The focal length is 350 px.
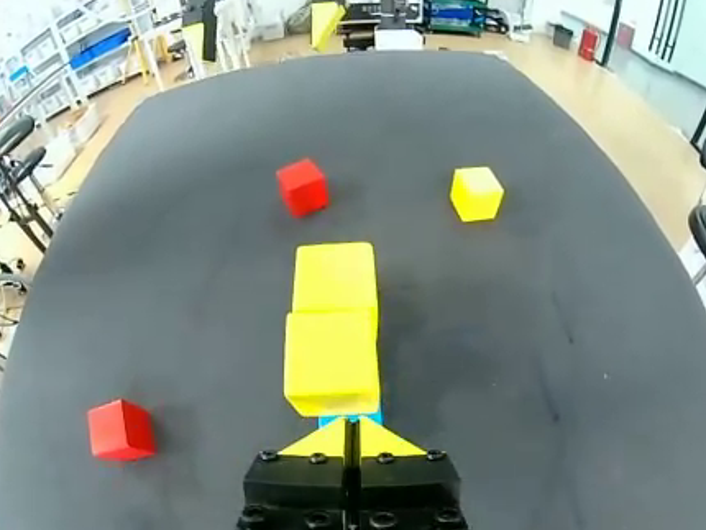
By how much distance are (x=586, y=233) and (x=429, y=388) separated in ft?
0.66

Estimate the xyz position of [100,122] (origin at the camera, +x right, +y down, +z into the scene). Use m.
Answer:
(-2.432, -1.443, 2.497)

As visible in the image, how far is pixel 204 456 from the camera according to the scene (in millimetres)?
167

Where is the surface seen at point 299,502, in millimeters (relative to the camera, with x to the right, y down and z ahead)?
(-12, 51, 61)

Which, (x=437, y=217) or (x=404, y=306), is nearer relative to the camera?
(x=404, y=306)

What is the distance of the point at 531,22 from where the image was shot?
125.03 inches

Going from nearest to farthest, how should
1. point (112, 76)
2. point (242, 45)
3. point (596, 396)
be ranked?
point (596, 396) < point (242, 45) < point (112, 76)

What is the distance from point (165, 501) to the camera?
14.8 centimetres

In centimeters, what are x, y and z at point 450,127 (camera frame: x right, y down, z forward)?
(10.6, -15.5, 35.3)

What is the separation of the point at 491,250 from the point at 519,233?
1.32 inches

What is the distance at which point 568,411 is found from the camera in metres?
0.17

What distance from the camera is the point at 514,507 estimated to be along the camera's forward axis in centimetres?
13.8

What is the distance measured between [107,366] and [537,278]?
326mm

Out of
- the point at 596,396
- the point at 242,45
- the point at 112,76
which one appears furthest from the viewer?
the point at 112,76

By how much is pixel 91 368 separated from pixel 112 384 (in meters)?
0.03

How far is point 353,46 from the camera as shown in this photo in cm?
246.7

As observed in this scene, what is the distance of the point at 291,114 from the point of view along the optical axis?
0.39m

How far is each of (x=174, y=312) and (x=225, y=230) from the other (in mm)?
81

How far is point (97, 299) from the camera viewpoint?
242 mm

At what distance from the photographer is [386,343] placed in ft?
0.68

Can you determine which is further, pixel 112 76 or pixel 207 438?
pixel 112 76

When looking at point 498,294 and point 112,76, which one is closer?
point 498,294

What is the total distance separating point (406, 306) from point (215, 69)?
3.12 meters
